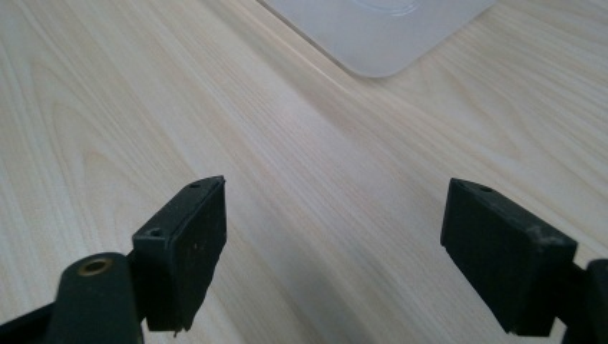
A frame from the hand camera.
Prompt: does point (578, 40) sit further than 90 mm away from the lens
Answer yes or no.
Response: Yes.

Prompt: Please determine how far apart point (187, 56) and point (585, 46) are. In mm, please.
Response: About 250 mm.

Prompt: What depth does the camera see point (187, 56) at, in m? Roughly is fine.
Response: About 0.19 m.

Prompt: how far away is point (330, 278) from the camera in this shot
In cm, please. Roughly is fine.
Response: About 13 cm.

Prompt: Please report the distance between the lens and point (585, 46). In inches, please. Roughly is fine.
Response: About 8 in.

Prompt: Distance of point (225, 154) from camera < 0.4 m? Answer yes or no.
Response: Yes.

